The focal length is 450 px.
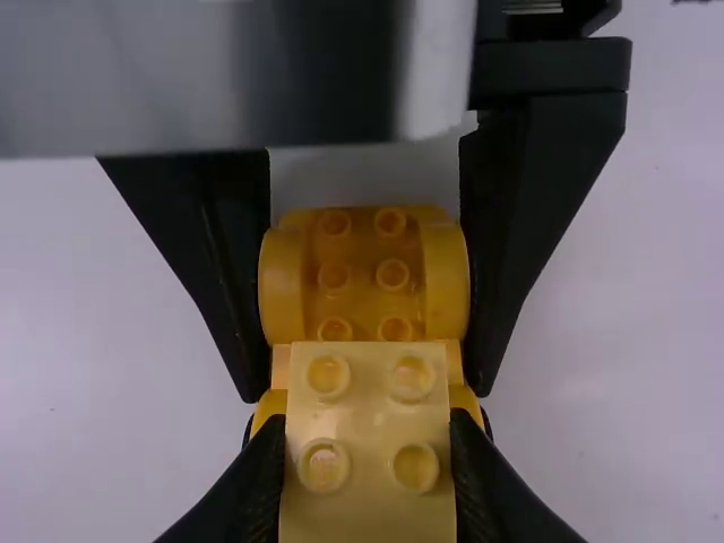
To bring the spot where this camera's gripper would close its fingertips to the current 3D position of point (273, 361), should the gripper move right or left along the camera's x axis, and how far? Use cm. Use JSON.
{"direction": "left", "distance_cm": 2.4}

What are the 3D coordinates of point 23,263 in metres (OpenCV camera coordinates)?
(-0.121, -0.005, 0.156)

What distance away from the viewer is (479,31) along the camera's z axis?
0.076m

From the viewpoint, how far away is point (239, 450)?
13.1 centimetres

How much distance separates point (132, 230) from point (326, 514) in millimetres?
125

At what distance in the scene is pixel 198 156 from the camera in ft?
0.295

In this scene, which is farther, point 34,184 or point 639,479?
point 34,184

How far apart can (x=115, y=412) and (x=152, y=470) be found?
0.071 ft

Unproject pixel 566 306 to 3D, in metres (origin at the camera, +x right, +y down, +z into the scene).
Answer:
(0.065, 0.009, 0.142)

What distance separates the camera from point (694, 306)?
140 mm

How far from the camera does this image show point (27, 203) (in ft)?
0.539

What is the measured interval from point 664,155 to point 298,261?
141 mm

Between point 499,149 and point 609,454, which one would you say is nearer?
point 499,149

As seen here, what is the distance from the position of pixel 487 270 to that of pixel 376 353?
0.032 metres

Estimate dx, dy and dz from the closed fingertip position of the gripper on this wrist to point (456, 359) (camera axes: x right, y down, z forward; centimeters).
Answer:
(2.3, -1.4, 1.8)

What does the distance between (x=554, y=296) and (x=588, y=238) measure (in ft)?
0.083

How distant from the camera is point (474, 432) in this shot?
8.0 cm

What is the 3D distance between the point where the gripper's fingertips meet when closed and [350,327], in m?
0.028

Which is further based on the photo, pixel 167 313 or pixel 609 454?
pixel 167 313

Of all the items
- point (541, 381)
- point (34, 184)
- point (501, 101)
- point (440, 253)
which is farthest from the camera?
point (34, 184)

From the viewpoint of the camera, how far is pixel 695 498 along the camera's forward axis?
122 millimetres

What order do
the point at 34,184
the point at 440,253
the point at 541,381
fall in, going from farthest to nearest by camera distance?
the point at 34,184
the point at 541,381
the point at 440,253

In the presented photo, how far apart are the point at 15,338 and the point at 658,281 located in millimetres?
213

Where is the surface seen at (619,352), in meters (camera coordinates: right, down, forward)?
(0.079, 0.023, 0.136)

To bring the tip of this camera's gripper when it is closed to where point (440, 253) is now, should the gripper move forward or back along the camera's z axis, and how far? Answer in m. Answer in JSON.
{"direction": "forward", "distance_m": 0.018}

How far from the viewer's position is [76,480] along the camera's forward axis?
130 millimetres

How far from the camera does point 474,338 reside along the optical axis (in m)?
0.113
